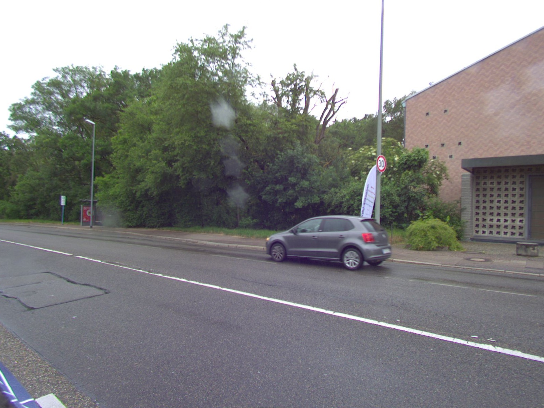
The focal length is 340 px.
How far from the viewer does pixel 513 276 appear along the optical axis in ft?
27.8

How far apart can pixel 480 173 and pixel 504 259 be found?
26.4 ft

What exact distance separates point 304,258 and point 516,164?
478 inches

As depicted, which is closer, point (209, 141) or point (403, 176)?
point (403, 176)

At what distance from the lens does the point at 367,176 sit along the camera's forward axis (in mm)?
19701

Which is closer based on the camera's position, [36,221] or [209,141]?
[209,141]

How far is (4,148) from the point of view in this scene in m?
57.2

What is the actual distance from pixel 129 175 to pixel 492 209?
98.6ft

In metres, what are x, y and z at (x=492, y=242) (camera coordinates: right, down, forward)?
(10.24, 1.76, 15.92)

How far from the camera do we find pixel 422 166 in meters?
17.4

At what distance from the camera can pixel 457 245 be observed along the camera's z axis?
1282 centimetres

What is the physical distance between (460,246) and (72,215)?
45.9 metres

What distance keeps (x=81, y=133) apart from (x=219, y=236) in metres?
39.5

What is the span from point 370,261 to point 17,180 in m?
63.3

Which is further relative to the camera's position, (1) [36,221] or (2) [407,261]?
(1) [36,221]

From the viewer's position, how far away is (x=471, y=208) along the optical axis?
54.9 feet

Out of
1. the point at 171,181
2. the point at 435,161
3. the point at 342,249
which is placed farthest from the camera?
the point at 171,181

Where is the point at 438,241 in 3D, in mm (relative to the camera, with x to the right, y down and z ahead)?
(6261, 1386, 12848)

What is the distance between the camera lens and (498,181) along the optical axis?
17.0m

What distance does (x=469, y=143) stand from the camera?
20945mm

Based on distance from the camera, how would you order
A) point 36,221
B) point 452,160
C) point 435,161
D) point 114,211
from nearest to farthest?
point 435,161 < point 452,160 < point 114,211 < point 36,221

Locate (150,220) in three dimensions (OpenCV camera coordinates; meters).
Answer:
(-11.19, 1.48, 31.07)

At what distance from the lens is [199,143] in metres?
19.6
